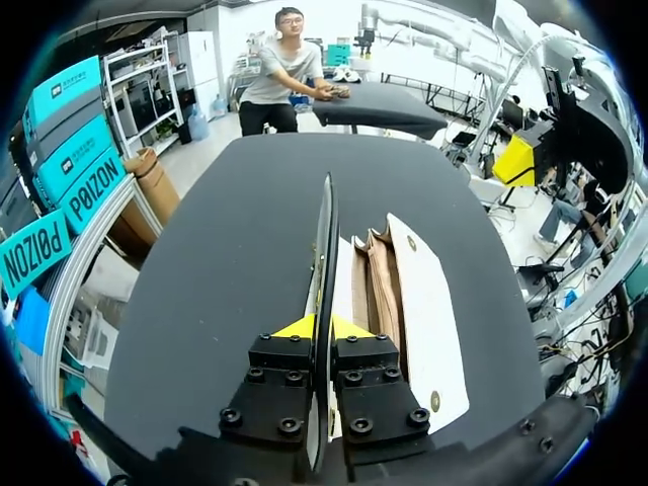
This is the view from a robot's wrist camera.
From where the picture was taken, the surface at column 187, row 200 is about 410 millimeters away.
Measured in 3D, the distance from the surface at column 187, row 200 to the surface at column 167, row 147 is 3789 millimeters.
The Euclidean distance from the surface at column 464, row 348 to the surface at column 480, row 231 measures 250 millimeters.
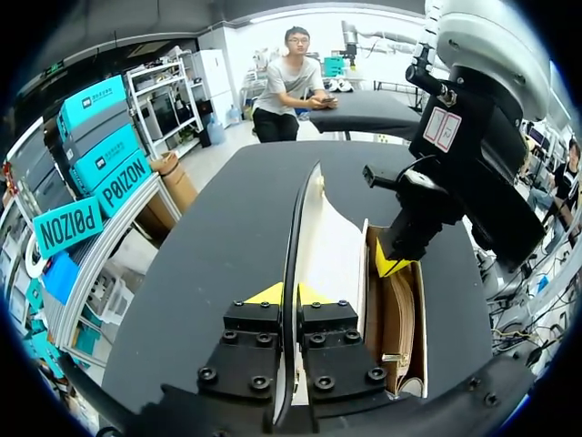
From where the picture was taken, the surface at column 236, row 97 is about 4070 millimeters away.
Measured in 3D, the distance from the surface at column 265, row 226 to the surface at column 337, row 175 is 240 millimeters.
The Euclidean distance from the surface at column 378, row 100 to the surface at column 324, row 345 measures 1640 millimeters.
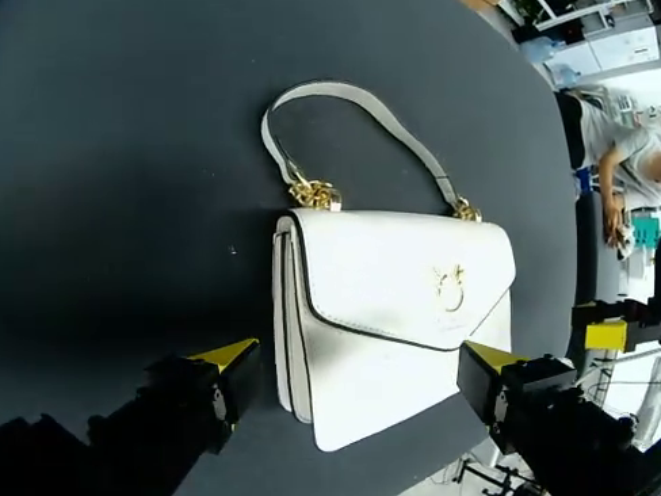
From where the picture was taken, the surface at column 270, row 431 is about 173 millimeters away.
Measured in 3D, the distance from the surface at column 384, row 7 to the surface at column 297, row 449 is 428 millimeters.
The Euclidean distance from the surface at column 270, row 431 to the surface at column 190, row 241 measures 141 millimeters.
